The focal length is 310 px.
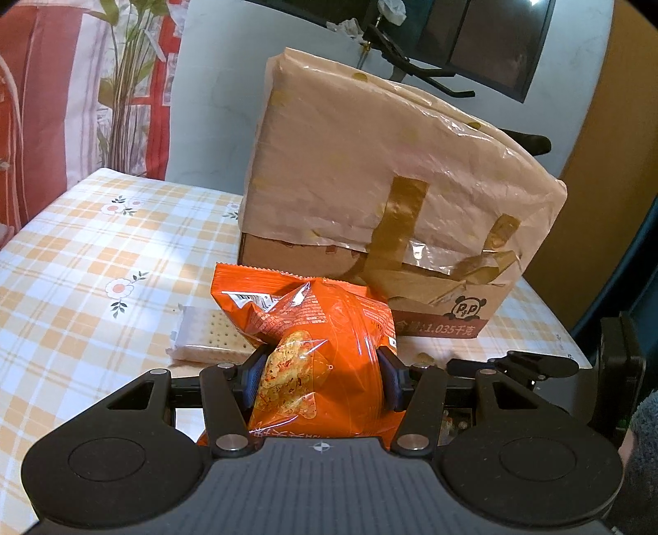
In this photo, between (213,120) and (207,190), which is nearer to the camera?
(207,190)

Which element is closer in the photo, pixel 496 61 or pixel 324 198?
pixel 324 198

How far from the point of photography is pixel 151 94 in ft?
1.75

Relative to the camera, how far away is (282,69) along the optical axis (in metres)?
0.15

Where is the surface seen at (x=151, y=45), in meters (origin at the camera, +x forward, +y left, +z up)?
(0.440, 0.367, 0.505)

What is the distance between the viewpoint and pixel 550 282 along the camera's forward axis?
72.6 cm

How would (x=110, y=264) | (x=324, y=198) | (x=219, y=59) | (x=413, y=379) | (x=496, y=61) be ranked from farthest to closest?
(x=496, y=61)
(x=219, y=59)
(x=110, y=264)
(x=324, y=198)
(x=413, y=379)

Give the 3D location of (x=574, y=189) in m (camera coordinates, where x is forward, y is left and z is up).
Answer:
(0.601, -0.690, 0.249)

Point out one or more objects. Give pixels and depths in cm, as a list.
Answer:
- pale cracker pack (205, 337): 22.7 cm
- box (391, 185): 20.7 cm
- plant (123, 82): 41.8 cm
- checked tablecloth (103, 255): 27.9 cm
- orange snack bag (312, 329): 12.0 cm

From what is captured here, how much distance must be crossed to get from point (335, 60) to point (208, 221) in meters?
1.40

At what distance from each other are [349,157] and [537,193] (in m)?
0.18

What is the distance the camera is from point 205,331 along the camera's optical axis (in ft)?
0.76

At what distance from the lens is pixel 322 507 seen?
43mm

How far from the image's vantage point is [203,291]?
29.2 cm

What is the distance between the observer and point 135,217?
0.35 metres

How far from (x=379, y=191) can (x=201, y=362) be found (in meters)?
0.19

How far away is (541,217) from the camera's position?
9.48 inches

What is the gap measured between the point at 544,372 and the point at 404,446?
244 mm
